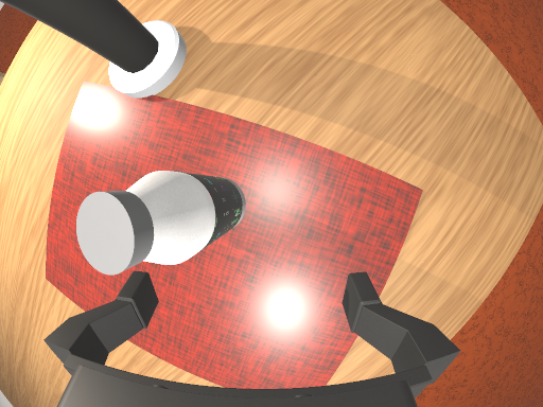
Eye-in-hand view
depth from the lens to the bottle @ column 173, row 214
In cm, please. 9.8 centimeters.
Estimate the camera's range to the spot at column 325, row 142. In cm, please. 21.3 centimeters.
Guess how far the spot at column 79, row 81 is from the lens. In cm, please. 23.1 centimeters.
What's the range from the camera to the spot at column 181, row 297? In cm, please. 23.2 centimeters.
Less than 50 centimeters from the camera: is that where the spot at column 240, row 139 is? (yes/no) Yes.
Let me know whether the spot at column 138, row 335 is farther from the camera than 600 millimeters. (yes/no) No.
